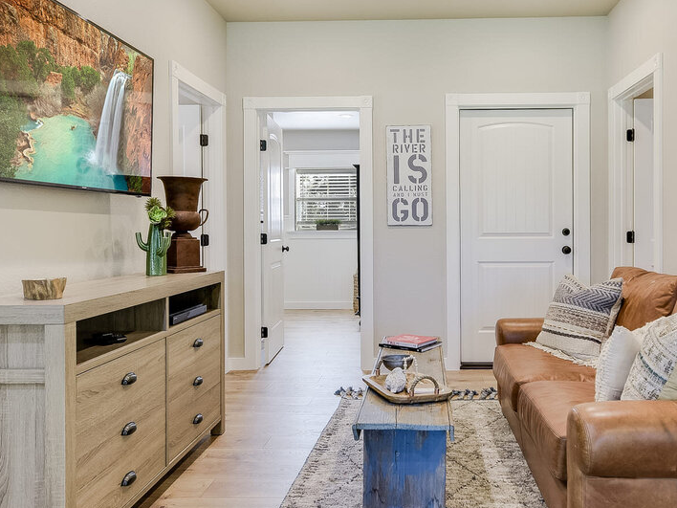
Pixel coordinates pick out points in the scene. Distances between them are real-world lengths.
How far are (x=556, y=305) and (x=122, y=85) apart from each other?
7.94 ft

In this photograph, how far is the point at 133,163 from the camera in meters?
3.03

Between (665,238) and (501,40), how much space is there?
6.34 ft

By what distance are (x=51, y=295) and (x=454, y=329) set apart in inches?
118

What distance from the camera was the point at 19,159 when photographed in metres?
2.24

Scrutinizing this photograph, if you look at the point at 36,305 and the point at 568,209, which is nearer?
the point at 36,305

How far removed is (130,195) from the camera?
122 inches

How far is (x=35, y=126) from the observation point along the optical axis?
230cm

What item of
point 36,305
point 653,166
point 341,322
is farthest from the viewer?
point 341,322

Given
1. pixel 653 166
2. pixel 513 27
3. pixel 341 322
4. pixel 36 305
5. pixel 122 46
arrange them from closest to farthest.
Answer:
pixel 36 305 → pixel 122 46 → pixel 653 166 → pixel 513 27 → pixel 341 322

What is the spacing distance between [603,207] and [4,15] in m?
3.70

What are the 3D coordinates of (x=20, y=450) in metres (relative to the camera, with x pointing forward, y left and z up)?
(1.95, 0.92, -0.57)

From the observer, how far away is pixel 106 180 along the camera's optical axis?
110 inches

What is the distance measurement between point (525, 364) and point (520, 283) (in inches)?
66.3

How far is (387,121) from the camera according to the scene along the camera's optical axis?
14.4ft

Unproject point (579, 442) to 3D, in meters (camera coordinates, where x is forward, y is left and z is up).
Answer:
(1.68, -0.68, -0.53)

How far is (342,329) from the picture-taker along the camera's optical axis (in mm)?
6312

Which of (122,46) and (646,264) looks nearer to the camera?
(122,46)

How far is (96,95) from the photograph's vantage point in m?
2.67

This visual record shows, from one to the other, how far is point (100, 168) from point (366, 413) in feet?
5.19

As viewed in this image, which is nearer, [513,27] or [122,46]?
[122,46]

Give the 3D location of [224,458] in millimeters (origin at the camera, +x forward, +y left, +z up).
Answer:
(2989, 519, -952)

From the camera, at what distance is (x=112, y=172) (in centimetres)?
285
